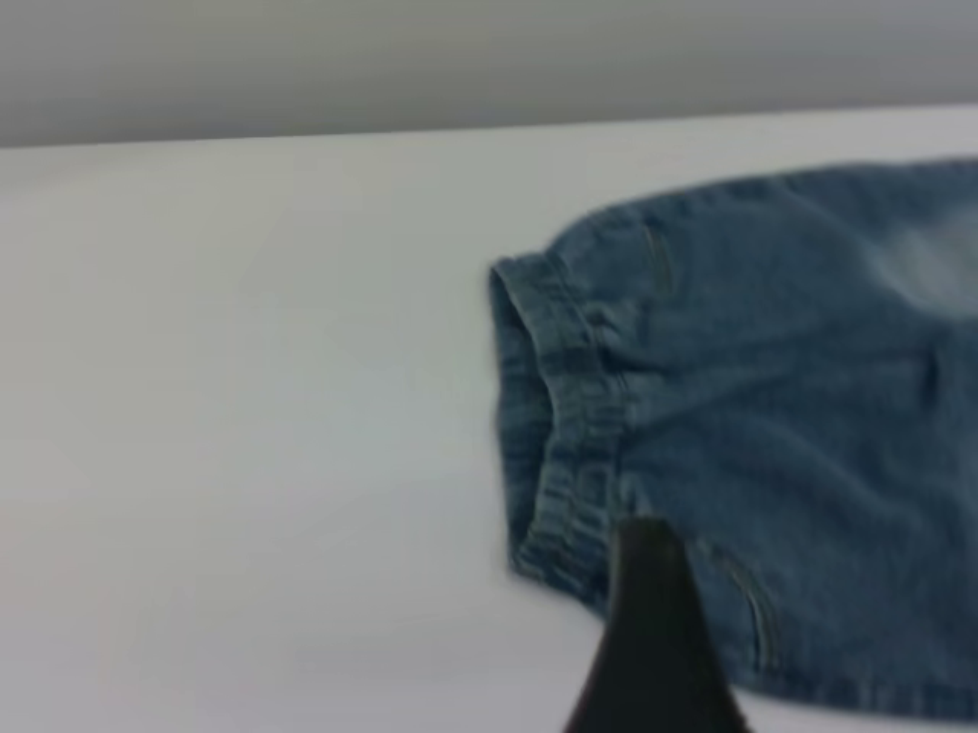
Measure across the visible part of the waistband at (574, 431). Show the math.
Real size: about 6.5 cm
Edges: (500, 436), (622, 429)
Size in pixels = sqrt((622 - 500)^2 + (436 - 429)^2) = 122 px
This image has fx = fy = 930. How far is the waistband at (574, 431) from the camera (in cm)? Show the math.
Depth = focal length * real size / size in pixels = 930 * 6.5 / 122 = 49.5 cm
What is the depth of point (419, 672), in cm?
43.1
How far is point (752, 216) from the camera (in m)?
0.592
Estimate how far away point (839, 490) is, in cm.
47.4
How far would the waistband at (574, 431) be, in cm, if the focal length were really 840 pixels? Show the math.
Depth = focal length * real size / size in pixels = 840 * 6.5 / 122 = 44.8 cm
